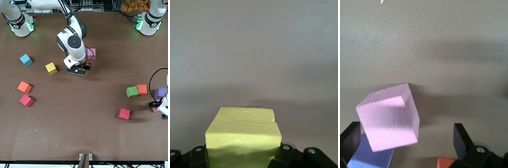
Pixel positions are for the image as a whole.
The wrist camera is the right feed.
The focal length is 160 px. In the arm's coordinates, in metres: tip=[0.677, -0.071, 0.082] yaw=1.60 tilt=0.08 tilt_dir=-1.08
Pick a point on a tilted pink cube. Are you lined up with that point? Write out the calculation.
Tilted pink cube: at (390, 117)
Where the gripper would land: (409, 122)
Gap right in the image ≈ -0.023 m
Gap up in the image ≈ 0.007 m
Image right, in the arm's axes = (cos(yaw), sin(yaw)) = (cos(1.60), sin(1.60)) = (-0.029, 1.000)
Image up, in the arm's axes = (-sin(yaw), cos(yaw)) = (-1.000, -0.029)
Move = gap right · image right + gap up · image up = -0.023 · (-0.029, 1.000) + 0.007 · (-1.000, -0.029) = (-0.006, -0.023) m
Target = tip + move = (0.677, -0.071) + (-0.006, -0.023) = (0.671, -0.094) m
Distance to move = √((-0.006)² + (-0.023)²) = 0.024 m
Lined up (within 0.02 m)? 0.024 ≥ 0.02, so no
